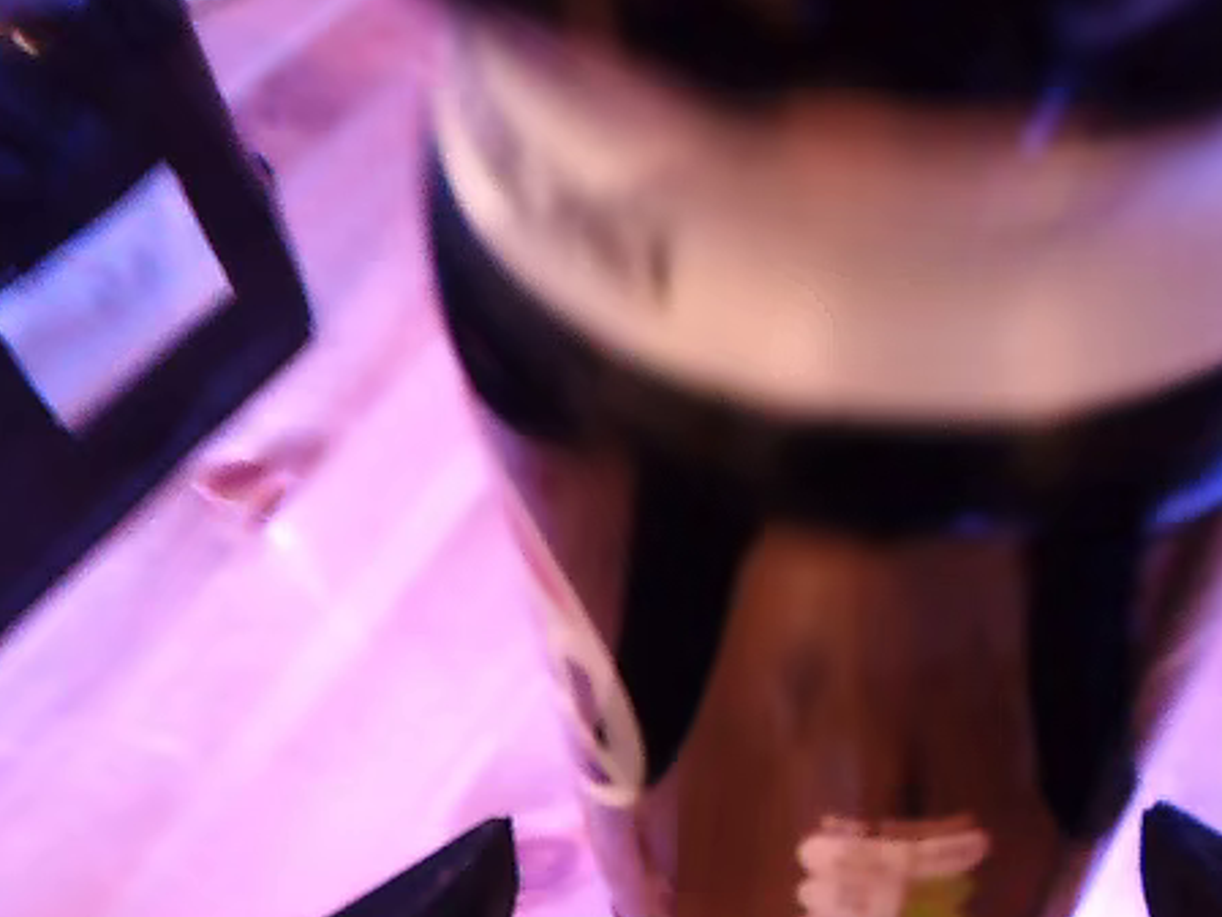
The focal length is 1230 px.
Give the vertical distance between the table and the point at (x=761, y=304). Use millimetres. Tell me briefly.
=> Its height is 224 millimeters.
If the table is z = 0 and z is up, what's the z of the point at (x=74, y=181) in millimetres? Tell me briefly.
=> Its height is 86 millimeters.
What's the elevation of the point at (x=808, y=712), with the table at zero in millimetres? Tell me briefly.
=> It's 193 millimeters up.
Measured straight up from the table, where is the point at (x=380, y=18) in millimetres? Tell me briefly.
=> It's 0 millimeters up.
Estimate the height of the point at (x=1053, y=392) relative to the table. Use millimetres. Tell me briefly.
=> It's 220 millimeters up.
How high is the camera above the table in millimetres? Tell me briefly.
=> It's 264 millimeters up.
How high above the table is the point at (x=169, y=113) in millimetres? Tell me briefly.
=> It's 85 millimeters up.
